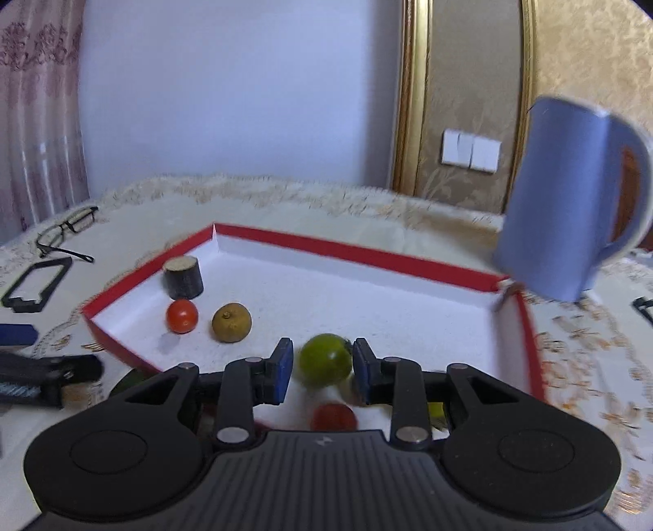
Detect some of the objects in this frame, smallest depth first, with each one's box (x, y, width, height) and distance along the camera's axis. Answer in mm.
1. red tomato: [311, 403, 47, 28]; 141 mm
2. yellow-green fruit: [211, 303, 41, 40]; 200 mm
3. red tomato: [166, 299, 32, 35]; 206 mm
4. dark cylindrical sushi roll: [163, 256, 41, 44]; 240 mm
5. white red-rimmed tray: [83, 224, 461, 205]; 246 mm
6. white light switch: [458, 132, 17, 36]; 706 mm
7. white light switch: [470, 136, 31, 37]; 713 mm
8. white light switch: [441, 129, 20, 36]; 733 mm

